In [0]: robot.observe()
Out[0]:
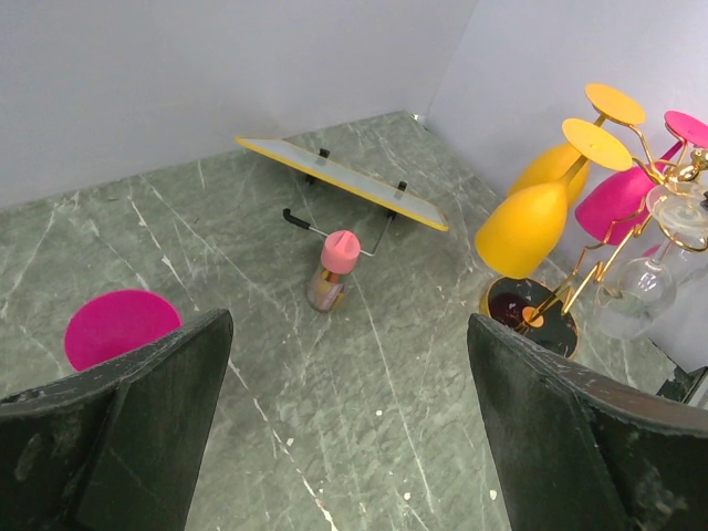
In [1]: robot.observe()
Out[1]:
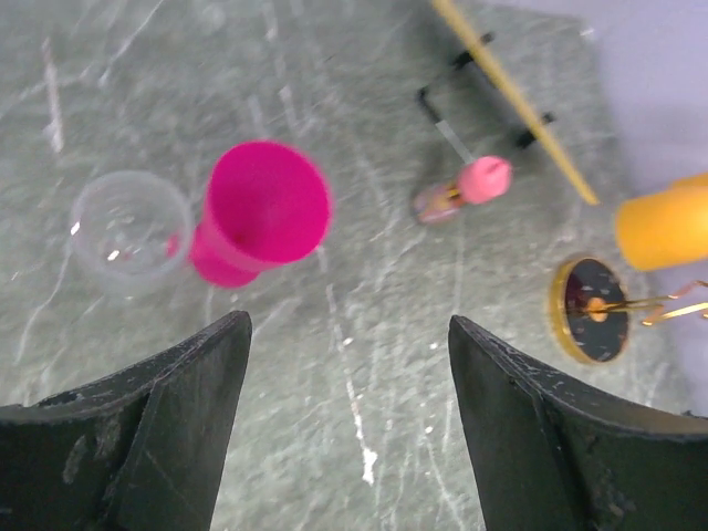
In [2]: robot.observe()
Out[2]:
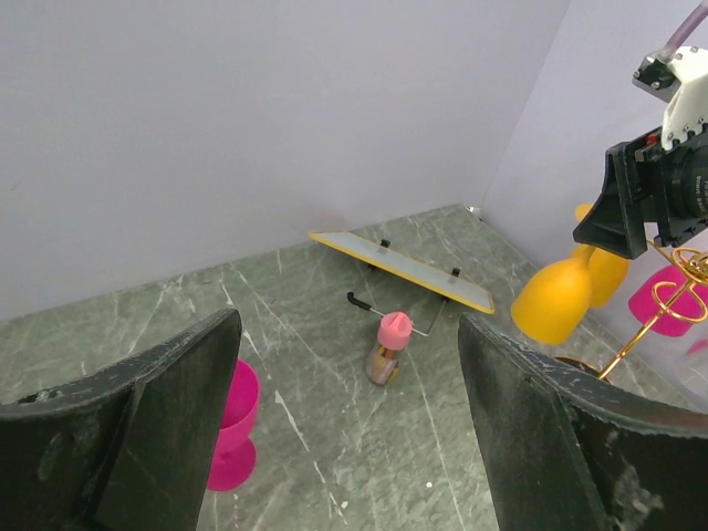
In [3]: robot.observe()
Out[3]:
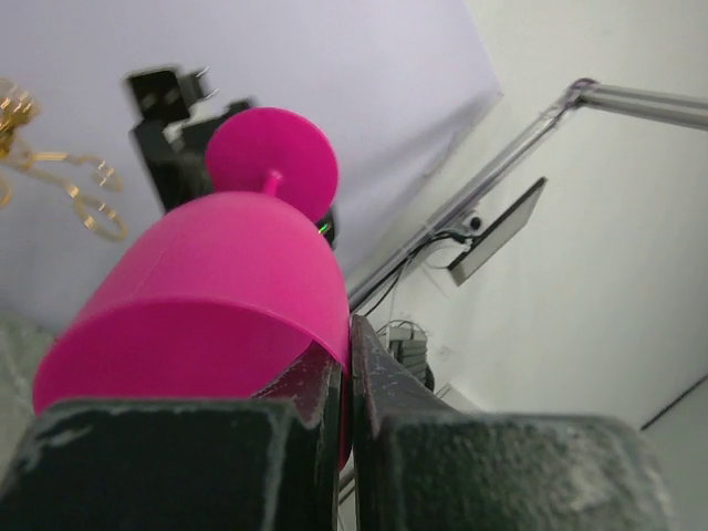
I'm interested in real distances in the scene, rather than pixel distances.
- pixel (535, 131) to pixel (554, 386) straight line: 116.8 centimetres
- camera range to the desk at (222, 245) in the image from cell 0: 60.6 centimetres
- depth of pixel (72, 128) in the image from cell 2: 50.4 centimetres
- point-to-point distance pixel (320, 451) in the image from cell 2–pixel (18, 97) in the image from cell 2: 53.2 centimetres
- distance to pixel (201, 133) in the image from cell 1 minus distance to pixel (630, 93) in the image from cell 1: -33.0 centimetres
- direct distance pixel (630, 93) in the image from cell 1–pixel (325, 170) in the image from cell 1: 62.7 centimetres
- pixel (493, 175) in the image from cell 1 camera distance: 41.9 centimetres
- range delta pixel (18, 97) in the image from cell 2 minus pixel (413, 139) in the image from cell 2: -34.8 centimetres
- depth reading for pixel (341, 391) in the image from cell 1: 45.2 centimetres
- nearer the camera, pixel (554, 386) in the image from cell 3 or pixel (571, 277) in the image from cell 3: Pixel (571, 277) in the image from cell 3
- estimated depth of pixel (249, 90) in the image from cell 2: 58.3 centimetres
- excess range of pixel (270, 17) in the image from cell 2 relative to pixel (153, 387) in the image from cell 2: 44.6 centimetres
